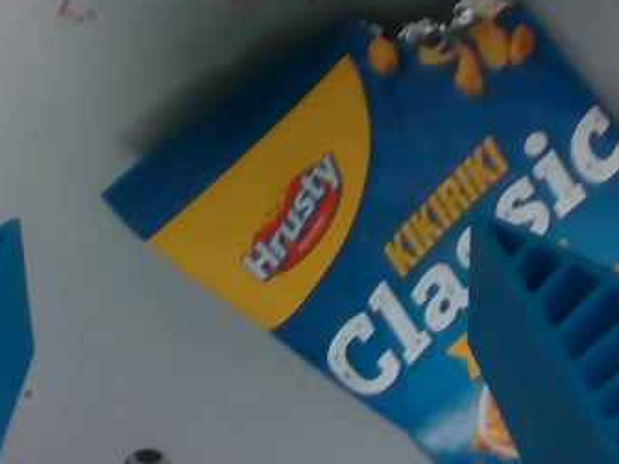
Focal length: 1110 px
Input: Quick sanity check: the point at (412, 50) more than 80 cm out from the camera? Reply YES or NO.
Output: NO.
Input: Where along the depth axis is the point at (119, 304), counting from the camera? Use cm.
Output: 39.7 cm.
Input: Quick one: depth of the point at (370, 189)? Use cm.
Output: 35.4 cm.
